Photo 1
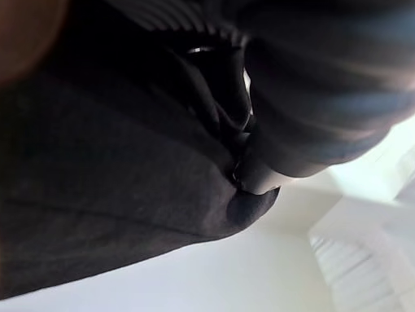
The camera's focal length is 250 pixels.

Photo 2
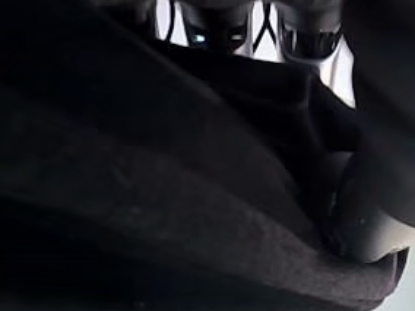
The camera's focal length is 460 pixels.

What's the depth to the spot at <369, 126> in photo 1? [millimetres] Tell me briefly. About 100 mm.
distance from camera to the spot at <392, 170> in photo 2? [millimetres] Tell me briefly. About 107 mm from the camera.
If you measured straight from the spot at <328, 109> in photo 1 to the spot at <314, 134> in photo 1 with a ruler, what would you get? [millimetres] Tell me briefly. ~15 mm
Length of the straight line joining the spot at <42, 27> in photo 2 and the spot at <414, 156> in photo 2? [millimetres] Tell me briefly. About 82 mm.
